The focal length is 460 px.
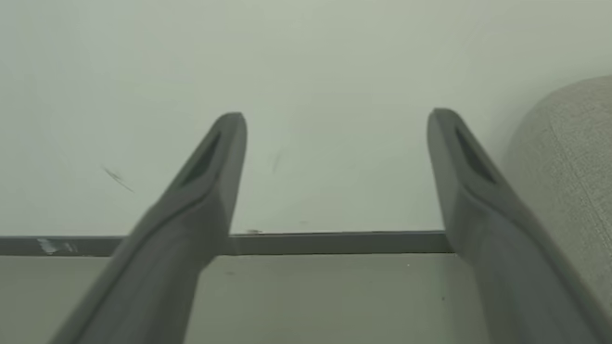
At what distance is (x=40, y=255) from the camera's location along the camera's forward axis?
87.7cm

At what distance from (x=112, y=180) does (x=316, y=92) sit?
371mm

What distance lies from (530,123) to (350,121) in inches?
8.44

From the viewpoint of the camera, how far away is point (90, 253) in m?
0.851

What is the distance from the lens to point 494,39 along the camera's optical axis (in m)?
0.474

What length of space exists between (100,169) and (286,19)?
397 millimetres

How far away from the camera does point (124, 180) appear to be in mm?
720

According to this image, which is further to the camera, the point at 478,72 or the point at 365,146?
the point at 365,146

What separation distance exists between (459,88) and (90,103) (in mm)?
487

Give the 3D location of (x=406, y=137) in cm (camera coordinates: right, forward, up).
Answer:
(12.9, 58.2, 4.5)

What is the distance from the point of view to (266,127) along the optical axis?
608mm

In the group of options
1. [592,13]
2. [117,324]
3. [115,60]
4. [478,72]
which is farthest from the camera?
[115,60]

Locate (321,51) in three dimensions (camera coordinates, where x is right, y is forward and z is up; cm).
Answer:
(1.9, 51.9, 14.0)

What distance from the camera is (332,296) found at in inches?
27.70

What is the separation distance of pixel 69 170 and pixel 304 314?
0.422m

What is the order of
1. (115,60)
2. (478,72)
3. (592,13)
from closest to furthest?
1. (592,13)
2. (478,72)
3. (115,60)

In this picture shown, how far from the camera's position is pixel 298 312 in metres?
0.692

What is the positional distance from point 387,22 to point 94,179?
0.516 metres

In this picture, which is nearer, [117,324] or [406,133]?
[117,324]

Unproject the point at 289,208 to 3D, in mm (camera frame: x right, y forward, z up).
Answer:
(-23, 703, -52)

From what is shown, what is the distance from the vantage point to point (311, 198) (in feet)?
2.238

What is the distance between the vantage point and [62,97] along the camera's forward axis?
0.630 metres

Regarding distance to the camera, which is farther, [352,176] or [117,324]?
[352,176]
